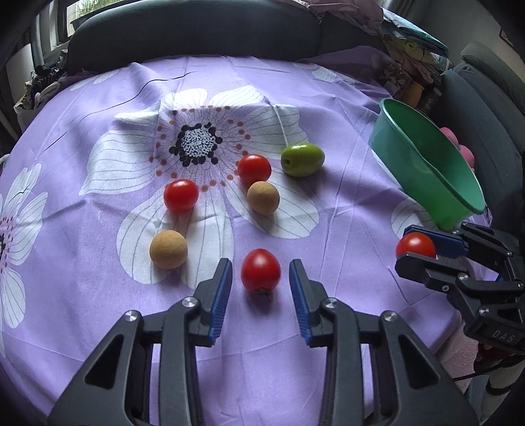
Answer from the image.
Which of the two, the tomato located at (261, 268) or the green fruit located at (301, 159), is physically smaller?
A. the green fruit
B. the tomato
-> B. the tomato
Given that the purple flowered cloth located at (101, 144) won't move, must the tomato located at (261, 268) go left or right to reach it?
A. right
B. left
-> B. left
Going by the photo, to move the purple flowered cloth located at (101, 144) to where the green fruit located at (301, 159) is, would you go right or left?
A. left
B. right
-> B. right
